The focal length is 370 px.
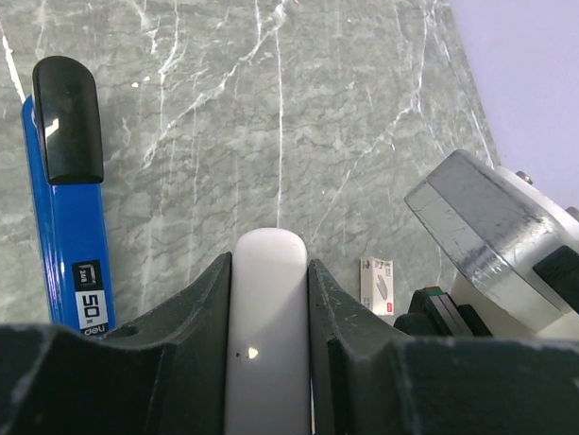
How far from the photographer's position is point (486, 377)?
0.032m

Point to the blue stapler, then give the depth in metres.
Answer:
(72, 228), 0.182 metres

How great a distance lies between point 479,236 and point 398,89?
408mm

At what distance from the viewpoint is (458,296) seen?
14.2 cm

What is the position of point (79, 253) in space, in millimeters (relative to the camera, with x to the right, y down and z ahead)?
(-105, 18, 184)

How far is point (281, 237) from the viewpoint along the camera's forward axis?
0.427ft

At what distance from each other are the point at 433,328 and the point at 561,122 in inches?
22.28

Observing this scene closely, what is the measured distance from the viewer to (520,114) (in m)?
0.576

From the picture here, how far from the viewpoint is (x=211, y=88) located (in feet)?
0.976

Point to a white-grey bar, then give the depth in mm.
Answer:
(269, 352), 119 mm

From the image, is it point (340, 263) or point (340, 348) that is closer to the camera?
point (340, 348)

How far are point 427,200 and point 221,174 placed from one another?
8.14 inches

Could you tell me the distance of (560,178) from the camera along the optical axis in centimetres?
55.7

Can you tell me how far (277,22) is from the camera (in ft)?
1.166

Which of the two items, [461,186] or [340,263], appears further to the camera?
[340,263]

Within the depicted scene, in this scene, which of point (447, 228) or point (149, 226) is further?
point (149, 226)

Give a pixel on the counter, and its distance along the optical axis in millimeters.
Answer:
(366,106), 410 millimeters

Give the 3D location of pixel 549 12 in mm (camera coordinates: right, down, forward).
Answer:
(366, -288, 521)

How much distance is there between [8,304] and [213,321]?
161 millimetres

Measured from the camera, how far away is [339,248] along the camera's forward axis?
0.345m
